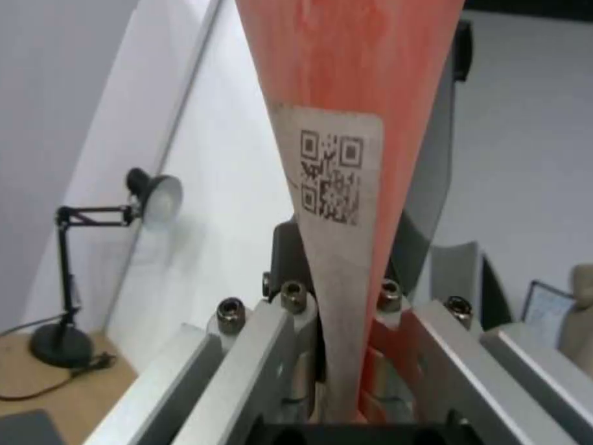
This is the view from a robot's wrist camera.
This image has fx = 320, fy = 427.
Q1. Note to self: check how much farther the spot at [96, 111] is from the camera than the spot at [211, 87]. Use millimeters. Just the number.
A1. 198

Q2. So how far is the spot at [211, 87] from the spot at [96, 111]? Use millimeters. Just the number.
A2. 545

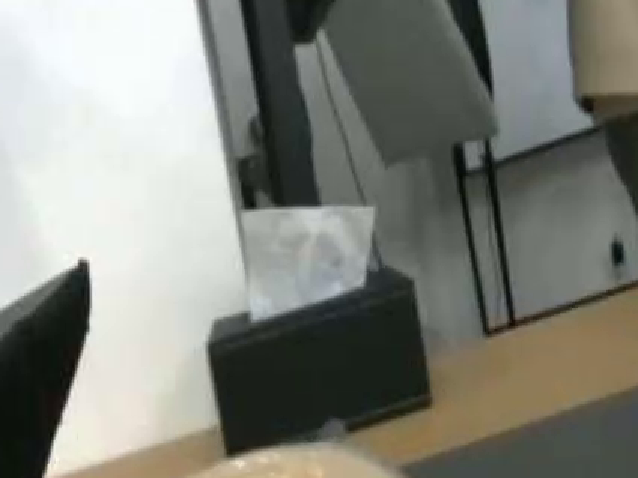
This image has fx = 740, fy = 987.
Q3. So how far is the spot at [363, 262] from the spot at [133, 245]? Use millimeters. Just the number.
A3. 279

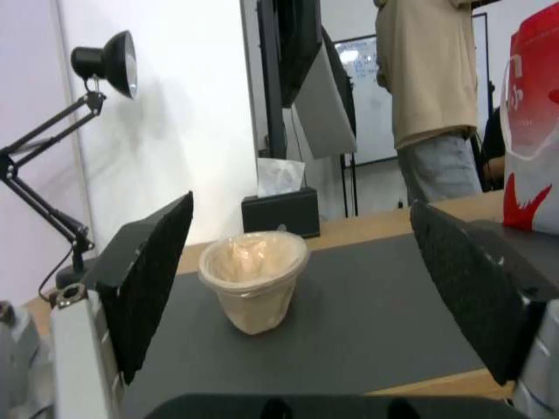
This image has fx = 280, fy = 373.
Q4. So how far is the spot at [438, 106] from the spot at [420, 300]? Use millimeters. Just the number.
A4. 1021

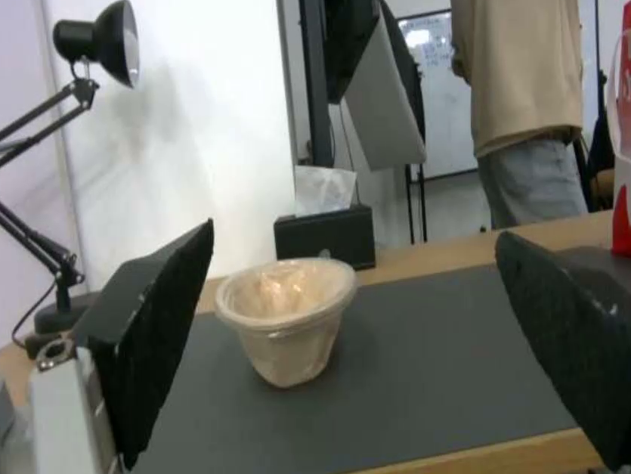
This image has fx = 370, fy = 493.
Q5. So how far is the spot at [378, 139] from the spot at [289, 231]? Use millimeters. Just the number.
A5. 1529

